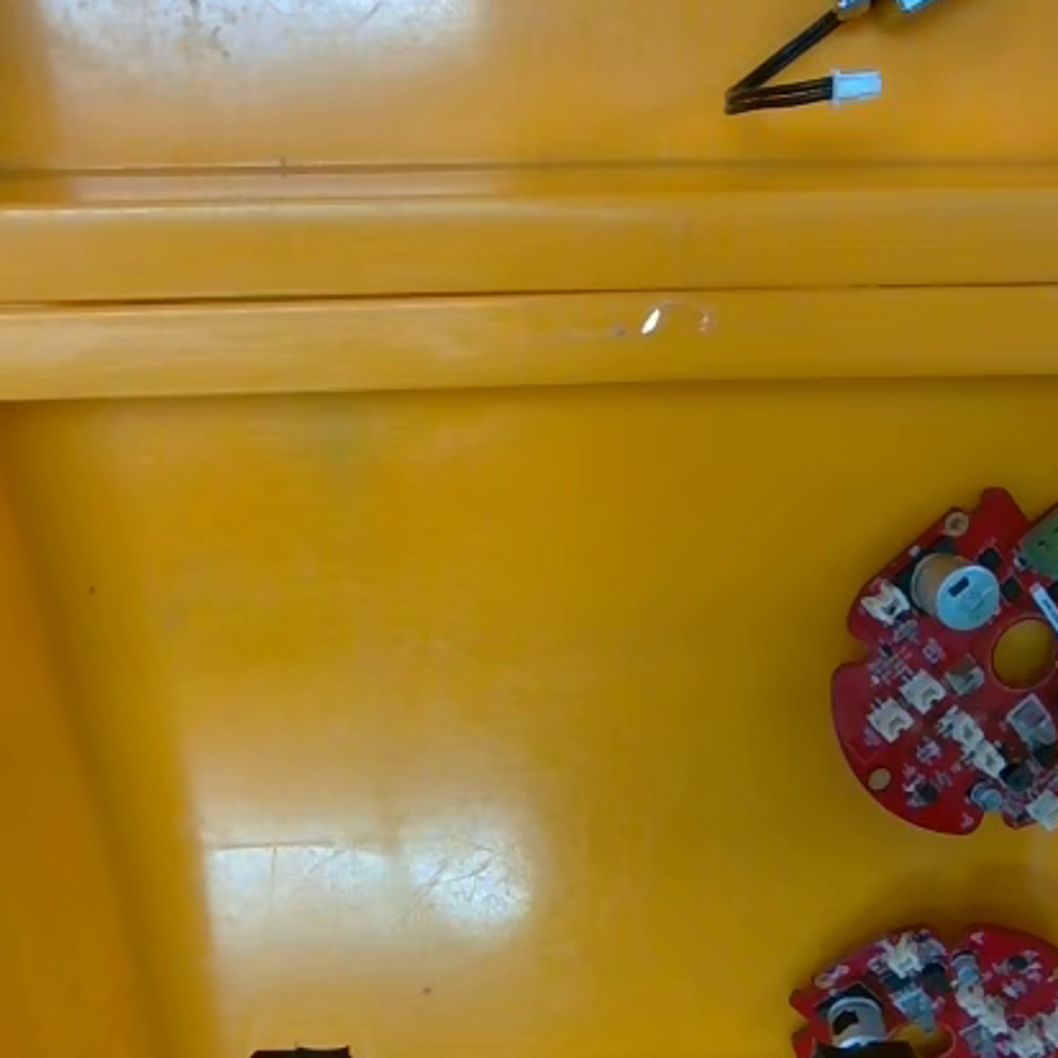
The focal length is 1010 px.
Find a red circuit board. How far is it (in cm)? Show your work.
Position in the image: (923, 772)
Edge pixels: (922, 825), (1034, 572)
Size in pixels = √((1034 − 922)² + (825 − 572)²) = 277 px
Physical size ≈ 7.3 cm
Distance from the camera = focal length × physical size / size in pixels = 1010 × 7.3 / 277 = 26.6 cm
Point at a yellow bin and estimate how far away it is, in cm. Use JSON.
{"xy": [434, 521], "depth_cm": 24.7}
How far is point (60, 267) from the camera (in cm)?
16.1
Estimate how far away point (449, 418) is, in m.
0.237
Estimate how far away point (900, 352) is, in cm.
17.2
